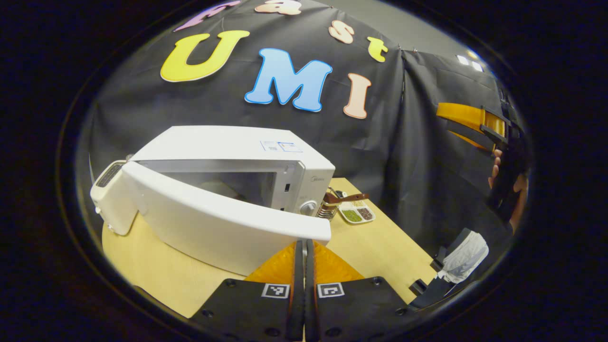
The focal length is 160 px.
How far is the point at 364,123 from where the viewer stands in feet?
2.740

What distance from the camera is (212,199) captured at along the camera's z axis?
137 mm

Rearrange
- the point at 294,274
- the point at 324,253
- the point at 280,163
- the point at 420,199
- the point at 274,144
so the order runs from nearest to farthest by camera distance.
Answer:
the point at 294,274 → the point at 324,253 → the point at 280,163 → the point at 274,144 → the point at 420,199

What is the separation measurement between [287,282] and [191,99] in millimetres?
650

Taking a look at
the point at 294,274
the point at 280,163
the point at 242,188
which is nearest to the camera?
the point at 294,274

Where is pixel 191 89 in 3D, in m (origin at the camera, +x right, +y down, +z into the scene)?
(-0.423, -0.358, 0.362)

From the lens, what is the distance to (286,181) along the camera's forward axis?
0.339 meters

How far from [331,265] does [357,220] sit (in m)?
0.527

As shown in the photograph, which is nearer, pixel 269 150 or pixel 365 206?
pixel 269 150

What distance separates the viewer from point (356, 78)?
666 millimetres

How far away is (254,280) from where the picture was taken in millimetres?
71

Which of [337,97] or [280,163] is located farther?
[337,97]

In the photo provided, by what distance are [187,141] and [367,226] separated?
0.685 m

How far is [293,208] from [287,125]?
1.549ft

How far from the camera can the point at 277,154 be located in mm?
314

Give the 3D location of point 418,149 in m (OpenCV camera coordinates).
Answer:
(0.739, -0.179, 0.771)

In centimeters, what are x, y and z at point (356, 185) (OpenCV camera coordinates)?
(34.9, 9.4, 97.8)

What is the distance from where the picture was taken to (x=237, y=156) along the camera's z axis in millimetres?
262

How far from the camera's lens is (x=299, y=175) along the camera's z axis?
0.316 metres

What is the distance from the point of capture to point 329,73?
60.1 cm

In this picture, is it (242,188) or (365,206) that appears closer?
(242,188)

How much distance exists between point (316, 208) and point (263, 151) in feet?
0.703

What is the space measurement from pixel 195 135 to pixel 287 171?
0.864 feet
